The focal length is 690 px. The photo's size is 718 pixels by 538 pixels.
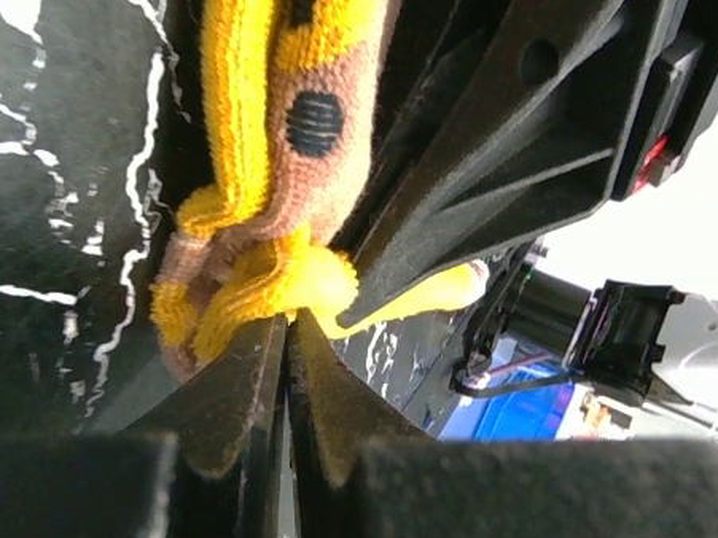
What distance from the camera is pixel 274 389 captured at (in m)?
0.108

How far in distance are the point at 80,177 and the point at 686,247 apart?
0.810 meters

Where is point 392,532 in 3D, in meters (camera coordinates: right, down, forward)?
(0.001, 0.012, 0.032)

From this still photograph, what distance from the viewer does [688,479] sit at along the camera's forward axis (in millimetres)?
35

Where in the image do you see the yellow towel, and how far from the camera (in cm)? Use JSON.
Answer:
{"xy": [292, 35], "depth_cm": 11.0}

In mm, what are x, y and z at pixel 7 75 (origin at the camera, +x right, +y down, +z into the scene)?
(-45, -25, 83)

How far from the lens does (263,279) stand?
0.130 metres

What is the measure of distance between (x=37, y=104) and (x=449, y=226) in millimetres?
103

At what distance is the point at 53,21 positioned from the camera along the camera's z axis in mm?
86

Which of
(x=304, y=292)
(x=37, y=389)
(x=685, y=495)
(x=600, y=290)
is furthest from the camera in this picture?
(x=600, y=290)

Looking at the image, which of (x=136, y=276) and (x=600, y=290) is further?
(x=600, y=290)

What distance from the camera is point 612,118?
151 millimetres

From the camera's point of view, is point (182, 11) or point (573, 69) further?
point (573, 69)

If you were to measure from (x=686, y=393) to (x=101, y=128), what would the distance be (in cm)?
49.8

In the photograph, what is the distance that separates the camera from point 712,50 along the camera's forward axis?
149 millimetres

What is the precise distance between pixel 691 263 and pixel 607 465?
85.6 centimetres

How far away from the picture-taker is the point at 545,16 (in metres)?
0.131

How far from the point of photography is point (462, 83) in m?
0.156
